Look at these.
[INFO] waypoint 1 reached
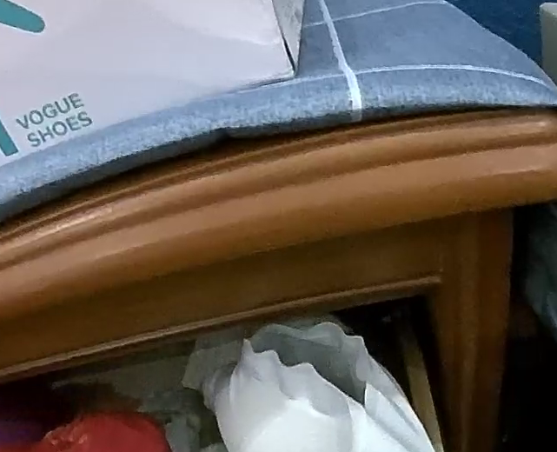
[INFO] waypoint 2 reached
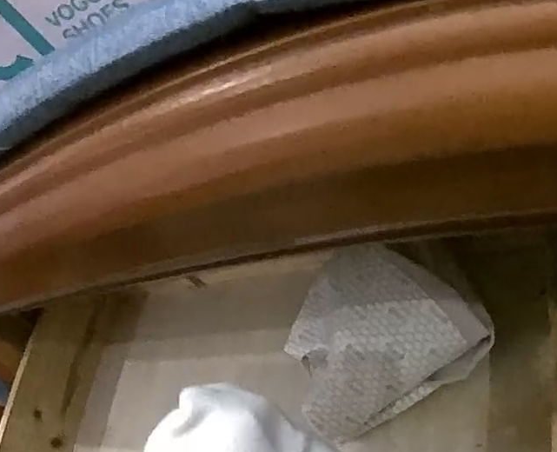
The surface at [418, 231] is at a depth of 16.6 cm.
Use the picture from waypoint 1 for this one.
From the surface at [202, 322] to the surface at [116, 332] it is 4.1 cm.
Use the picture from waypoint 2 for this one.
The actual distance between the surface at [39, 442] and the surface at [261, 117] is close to 34.5 cm.
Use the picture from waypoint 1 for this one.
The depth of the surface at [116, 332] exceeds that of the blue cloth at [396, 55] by 3.3 cm.
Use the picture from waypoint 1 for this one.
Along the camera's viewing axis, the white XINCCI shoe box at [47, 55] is 19.8 cm out.
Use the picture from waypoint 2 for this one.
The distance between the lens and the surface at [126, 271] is 21.8 cm.
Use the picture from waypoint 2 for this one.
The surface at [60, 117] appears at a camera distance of 13.3 cm.
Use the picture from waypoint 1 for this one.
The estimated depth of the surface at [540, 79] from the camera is 16.0 cm.
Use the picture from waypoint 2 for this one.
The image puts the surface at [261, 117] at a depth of 10.7 cm.
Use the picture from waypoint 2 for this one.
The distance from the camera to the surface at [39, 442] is 34.6 cm.
